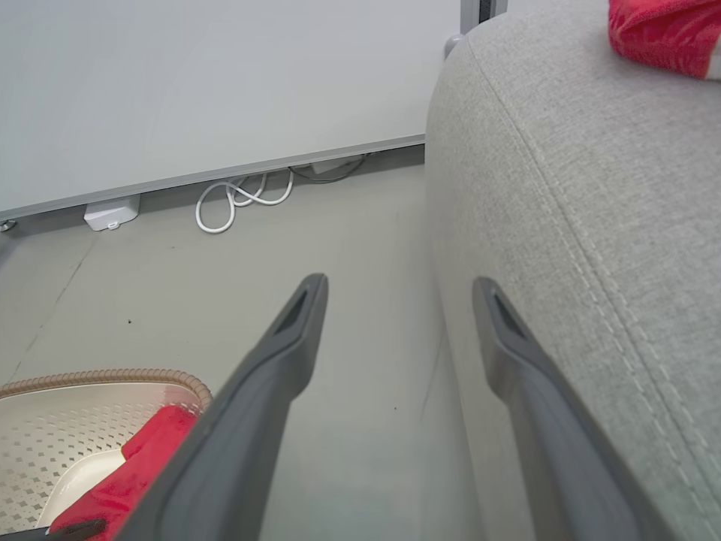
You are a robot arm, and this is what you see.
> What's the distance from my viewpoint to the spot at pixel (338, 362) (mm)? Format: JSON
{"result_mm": 504}
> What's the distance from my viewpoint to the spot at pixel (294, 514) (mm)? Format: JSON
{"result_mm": 399}
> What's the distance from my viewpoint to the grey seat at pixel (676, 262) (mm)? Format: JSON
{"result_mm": 113}
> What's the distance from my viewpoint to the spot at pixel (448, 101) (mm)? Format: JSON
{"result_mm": 295}
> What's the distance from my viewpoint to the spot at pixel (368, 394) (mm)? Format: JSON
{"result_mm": 468}
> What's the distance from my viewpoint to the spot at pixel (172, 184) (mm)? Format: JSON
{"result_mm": 746}
